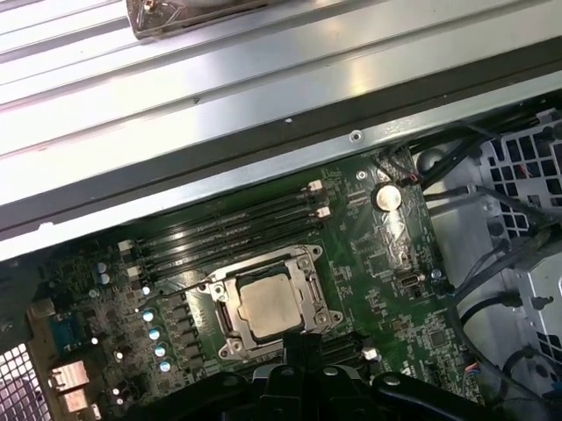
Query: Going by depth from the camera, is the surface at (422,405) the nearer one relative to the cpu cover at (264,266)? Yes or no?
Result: Yes
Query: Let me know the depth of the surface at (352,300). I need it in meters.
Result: ~0.279 m
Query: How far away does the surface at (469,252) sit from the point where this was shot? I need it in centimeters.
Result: ~29.6 cm
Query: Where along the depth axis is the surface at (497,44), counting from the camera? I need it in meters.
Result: ~0.300 m
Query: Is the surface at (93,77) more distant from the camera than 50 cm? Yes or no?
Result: No
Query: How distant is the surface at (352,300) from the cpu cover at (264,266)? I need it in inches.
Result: ~3.0 in
